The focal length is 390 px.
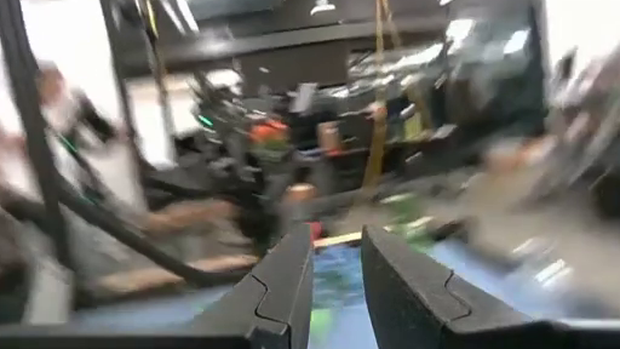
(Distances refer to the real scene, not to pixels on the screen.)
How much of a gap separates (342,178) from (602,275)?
115.36 inches

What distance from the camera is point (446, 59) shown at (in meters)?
4.838

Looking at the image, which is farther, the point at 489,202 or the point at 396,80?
the point at 396,80

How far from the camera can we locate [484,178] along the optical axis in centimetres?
498.4

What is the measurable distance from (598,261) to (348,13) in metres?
3.678

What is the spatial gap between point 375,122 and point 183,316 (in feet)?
14.149

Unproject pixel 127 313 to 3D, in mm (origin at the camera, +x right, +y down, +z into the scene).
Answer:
(-313, 238, 670)

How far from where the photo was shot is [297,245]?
0.089 metres

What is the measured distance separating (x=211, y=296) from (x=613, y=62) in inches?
163.79

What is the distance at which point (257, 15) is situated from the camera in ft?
15.614

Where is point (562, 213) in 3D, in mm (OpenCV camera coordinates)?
(2199, 343, 3418)

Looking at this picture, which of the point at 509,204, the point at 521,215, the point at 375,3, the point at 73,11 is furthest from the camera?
the point at 375,3

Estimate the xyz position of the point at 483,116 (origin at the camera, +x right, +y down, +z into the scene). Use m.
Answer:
(2.143, -0.710, 4.863)

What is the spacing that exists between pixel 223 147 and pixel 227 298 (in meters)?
0.575

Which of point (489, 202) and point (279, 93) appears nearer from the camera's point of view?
point (489, 202)

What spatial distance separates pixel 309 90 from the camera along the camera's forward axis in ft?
15.972

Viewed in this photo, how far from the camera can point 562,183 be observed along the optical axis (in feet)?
11.928

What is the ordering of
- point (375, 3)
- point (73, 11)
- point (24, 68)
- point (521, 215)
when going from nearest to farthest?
point (24, 68) < point (73, 11) < point (521, 215) < point (375, 3)

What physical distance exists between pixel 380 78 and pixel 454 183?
164.4 cm

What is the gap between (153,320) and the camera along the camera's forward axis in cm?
62.8

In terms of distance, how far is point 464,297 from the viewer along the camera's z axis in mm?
66

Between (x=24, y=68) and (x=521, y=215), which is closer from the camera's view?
(x=24, y=68)

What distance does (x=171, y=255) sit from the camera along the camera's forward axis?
73.3 cm
